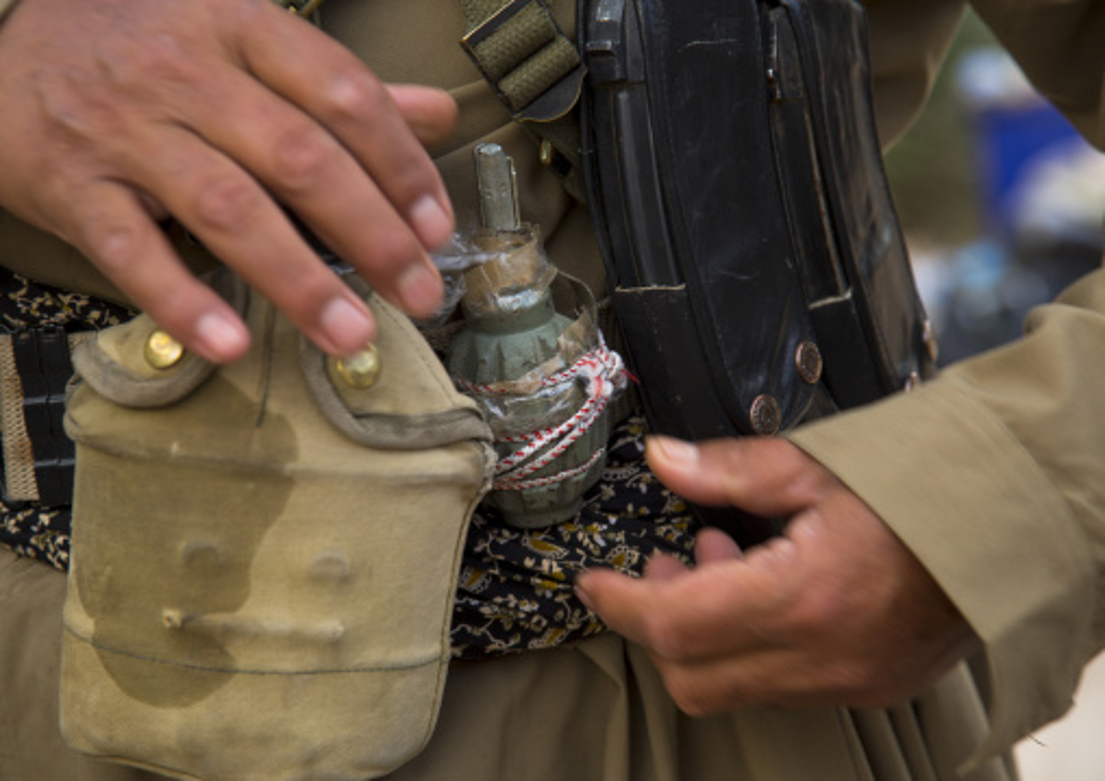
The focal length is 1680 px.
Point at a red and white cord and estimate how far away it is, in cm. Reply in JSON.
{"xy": [566, 431], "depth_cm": 62.0}
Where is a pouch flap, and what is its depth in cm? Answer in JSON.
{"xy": [135, 366], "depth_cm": 55.7}
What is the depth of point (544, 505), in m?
0.634
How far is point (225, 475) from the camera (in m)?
0.559
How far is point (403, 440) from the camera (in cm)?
56.2
